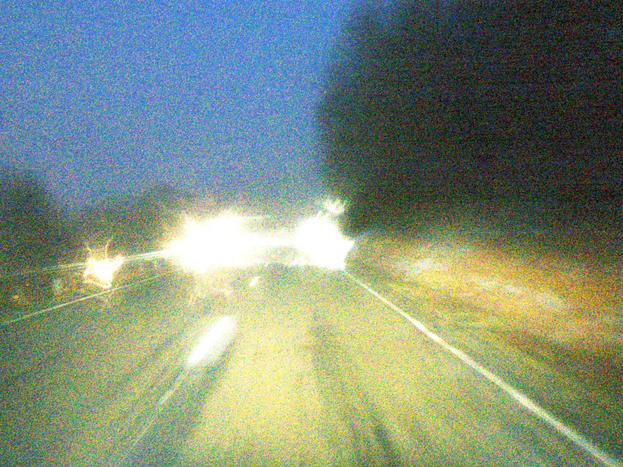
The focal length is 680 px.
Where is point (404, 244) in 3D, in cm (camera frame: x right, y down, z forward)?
(429, 48, 3147)

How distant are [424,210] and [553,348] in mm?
26195

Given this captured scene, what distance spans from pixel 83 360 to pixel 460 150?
20168 millimetres

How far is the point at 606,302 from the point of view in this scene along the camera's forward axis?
1005cm

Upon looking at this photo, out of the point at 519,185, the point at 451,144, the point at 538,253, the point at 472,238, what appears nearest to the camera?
the point at 538,253

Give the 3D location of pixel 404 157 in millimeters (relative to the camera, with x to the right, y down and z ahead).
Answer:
(5188, -4044, 37872)

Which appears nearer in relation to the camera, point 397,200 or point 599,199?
point 599,199

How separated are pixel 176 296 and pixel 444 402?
11.3 meters

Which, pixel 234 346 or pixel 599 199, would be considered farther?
pixel 599 199

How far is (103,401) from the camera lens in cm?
625

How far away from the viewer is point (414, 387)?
7.01 metres

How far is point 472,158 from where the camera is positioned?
2565 cm

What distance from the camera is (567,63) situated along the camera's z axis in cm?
1636

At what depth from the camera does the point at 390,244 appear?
120ft

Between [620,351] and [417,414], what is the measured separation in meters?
3.23

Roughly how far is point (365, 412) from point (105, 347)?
175 inches

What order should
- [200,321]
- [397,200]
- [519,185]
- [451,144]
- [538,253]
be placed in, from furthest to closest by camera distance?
[397,200] > [451,144] > [519,185] > [538,253] > [200,321]

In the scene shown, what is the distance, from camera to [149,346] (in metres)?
9.35

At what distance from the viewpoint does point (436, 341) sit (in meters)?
10.4

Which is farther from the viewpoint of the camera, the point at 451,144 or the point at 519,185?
the point at 451,144

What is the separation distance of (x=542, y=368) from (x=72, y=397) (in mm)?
4849

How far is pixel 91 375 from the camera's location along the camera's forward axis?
23.9 ft

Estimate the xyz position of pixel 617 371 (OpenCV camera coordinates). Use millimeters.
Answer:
(3240, 1397, 7201)
